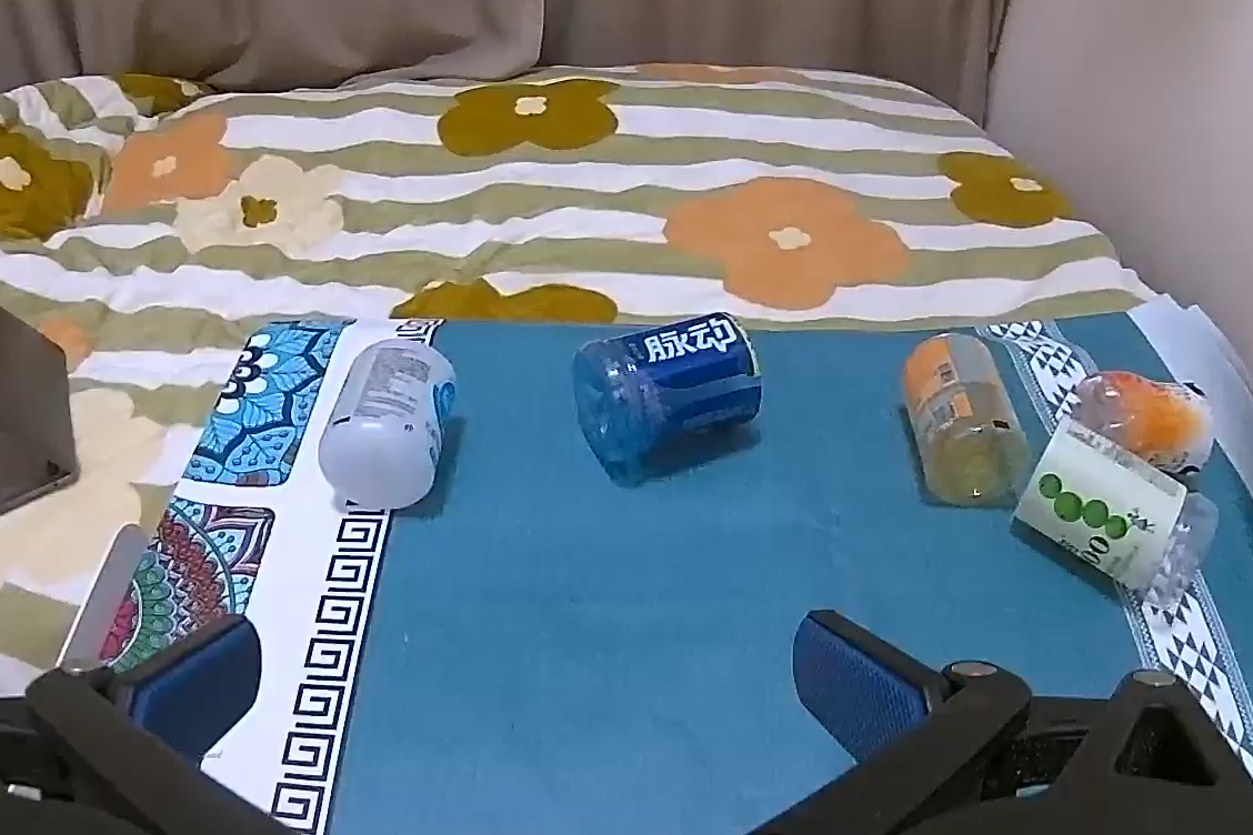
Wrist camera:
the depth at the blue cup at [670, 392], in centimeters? About 41.7 centimeters
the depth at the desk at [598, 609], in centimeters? About 38.7 centimeters
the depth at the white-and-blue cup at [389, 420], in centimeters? About 40.3 centimeters
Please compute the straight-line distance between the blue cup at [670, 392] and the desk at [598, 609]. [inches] About 4.5 inches
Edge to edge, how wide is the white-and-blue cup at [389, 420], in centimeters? About 5.8 centimeters
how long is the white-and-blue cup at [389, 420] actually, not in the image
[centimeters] About 9.3 centimeters
